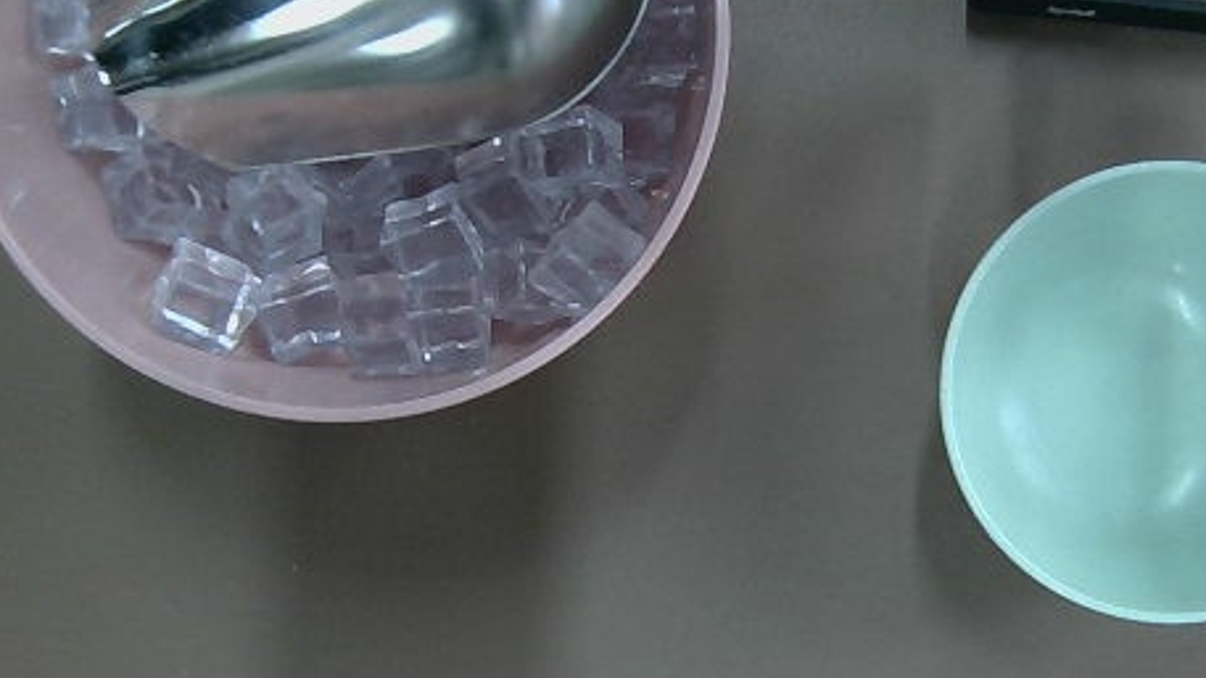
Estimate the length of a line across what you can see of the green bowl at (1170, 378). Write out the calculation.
Actual size ~ 13.6 cm
Edges: (1171, 162), (1171, 621)
Size in the image = 621 - 162 = 459 px
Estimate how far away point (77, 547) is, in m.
0.400
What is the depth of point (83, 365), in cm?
40.1
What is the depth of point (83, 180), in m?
0.344
